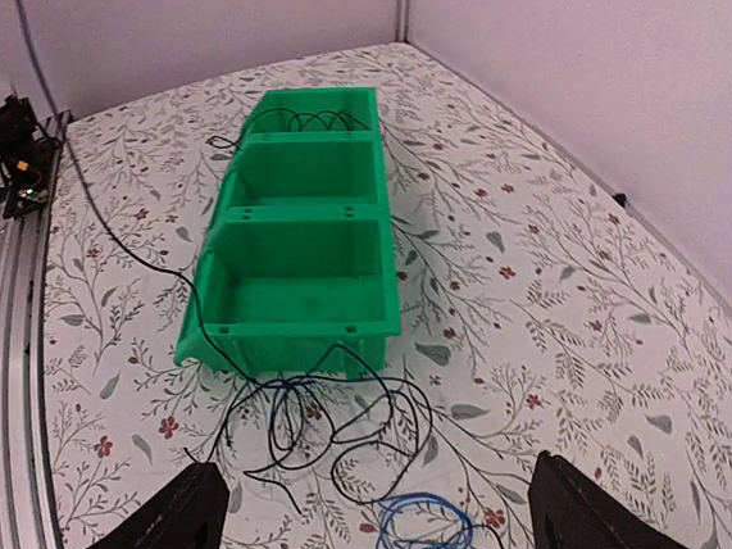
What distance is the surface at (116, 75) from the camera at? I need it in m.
around 0.680 m
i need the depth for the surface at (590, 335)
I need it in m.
around 0.384 m
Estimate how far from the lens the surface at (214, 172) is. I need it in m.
around 0.534 m
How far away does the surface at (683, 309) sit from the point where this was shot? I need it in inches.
around 15.8 in
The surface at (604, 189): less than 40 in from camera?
yes
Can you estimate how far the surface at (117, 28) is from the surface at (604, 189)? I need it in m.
around 0.861 m
